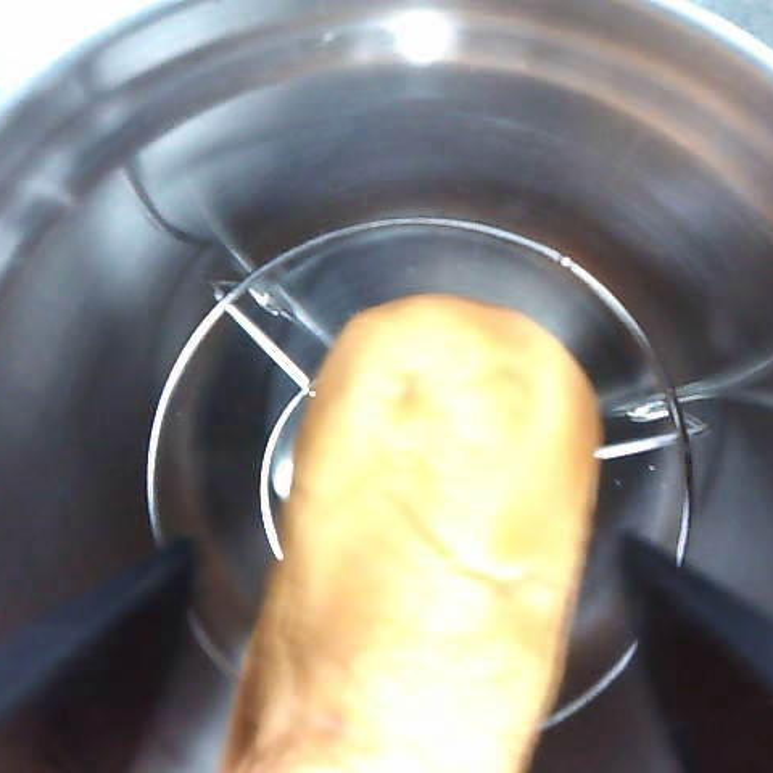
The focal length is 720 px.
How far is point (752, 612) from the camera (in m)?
0.092
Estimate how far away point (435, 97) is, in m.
0.127
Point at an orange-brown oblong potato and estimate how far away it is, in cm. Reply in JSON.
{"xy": [434, 549], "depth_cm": 10.2}
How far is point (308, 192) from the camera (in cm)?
14.4
